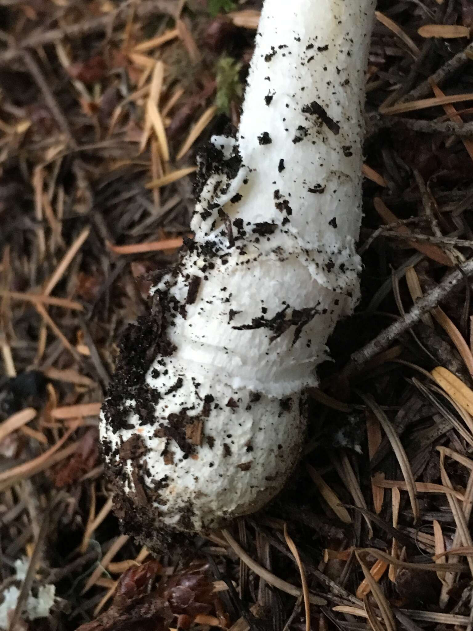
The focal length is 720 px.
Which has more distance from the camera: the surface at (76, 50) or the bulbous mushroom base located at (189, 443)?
The surface at (76, 50)

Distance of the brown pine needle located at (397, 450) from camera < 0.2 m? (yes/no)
Yes

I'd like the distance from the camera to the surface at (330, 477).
12.2 cm

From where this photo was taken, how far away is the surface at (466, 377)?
11.4 cm

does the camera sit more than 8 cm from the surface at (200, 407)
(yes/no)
Yes

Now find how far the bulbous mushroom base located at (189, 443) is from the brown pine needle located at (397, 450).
3.4 cm

